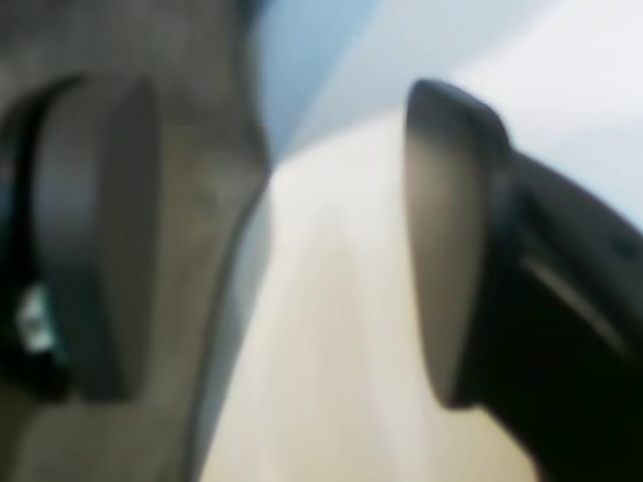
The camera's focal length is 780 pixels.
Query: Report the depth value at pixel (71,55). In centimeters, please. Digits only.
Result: 15.7
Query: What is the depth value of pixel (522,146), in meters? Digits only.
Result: 0.139
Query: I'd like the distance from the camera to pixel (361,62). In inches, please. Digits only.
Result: 5.8
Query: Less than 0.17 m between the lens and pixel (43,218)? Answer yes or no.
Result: yes
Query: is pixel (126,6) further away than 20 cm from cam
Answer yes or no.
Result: no
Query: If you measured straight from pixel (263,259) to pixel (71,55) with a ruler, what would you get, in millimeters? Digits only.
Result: 59
